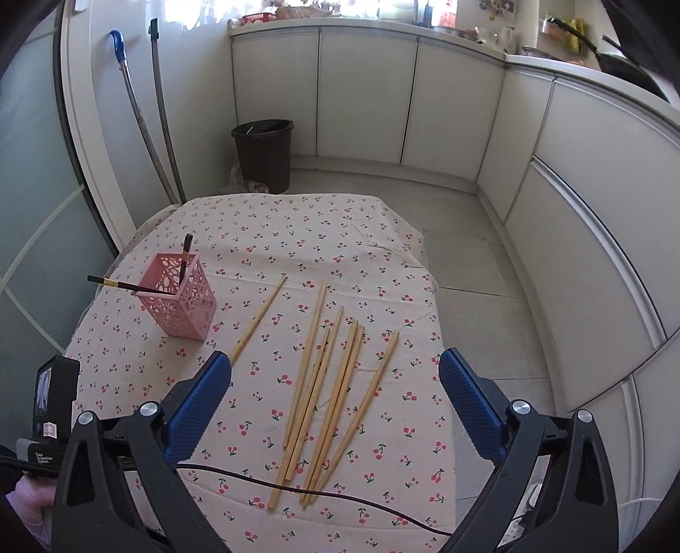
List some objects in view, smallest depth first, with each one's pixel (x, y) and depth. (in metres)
1. wooden chopstick: [283, 467]; 0.220 m
2. wooden chopstick: [327, 438]; 0.246 m
3. wooden chopstick: [308, 414]; 0.264 m
4. pink plastic basket: [189, 313]; 0.279 m
5. wooden chopstick: [368, 396]; 0.281 m
6. wooden chopstick: [335, 391]; 0.283 m
7. wooden chopstick: [301, 375]; 0.296 m
8. brown trash can: [263, 146]; 0.871 m

